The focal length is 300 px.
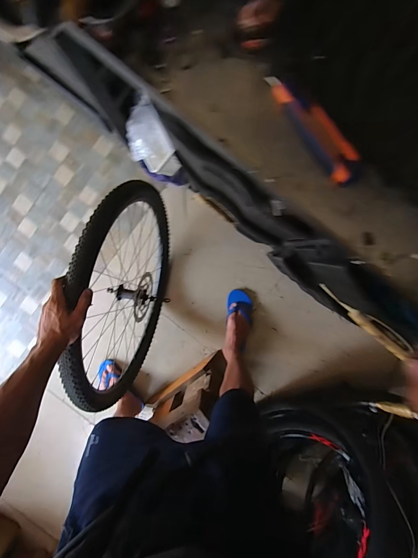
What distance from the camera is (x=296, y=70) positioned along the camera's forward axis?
338mm

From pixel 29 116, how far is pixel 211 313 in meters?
1.104

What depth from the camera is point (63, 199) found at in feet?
4.045

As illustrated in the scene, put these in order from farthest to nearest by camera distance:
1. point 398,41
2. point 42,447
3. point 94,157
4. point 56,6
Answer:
point 42,447
point 94,157
point 398,41
point 56,6

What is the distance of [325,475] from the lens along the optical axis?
1.284 meters

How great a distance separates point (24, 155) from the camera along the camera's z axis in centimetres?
123.7

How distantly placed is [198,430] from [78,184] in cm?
104.9

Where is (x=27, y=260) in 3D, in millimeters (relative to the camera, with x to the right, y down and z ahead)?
(-786, -80, 1276)

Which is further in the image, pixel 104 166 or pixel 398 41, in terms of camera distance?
pixel 104 166

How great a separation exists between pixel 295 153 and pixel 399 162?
12.2 cm

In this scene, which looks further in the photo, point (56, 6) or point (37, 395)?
point (37, 395)

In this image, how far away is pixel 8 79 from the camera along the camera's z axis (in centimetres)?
119.4

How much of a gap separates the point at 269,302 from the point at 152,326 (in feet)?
1.608

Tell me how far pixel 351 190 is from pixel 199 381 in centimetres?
94.9

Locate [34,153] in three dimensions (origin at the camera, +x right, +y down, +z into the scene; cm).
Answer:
(-72.8, -52.4, 123.1)

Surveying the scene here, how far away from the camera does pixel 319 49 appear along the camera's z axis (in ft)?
1.101

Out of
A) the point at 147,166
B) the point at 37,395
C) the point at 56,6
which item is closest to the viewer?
the point at 56,6

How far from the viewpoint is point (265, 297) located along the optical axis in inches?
48.63

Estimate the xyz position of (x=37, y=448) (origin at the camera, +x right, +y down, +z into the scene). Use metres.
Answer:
(-0.790, 0.780, 1.357)

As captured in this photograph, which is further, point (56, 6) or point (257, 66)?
point (257, 66)

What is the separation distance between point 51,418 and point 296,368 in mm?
1160

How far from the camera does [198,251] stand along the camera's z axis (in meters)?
1.221

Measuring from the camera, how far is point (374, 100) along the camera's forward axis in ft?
1.129
